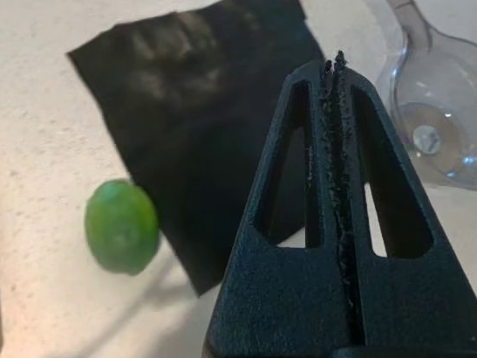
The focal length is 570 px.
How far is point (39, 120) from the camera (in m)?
0.527
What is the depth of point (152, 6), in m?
0.599
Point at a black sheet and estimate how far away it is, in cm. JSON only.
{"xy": [200, 84], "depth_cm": 57.7}
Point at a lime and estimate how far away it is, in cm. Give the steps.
Location: (121, 225)
Opposite edges: (122, 178), (122, 273)
Size in pixels = 273 - 178 = 95 px
Real size ~ 7.8 cm
Depth = focal length * real size / size in pixels = 570 * 7.8 / 95 = 46.8 cm
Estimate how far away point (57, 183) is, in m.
0.511
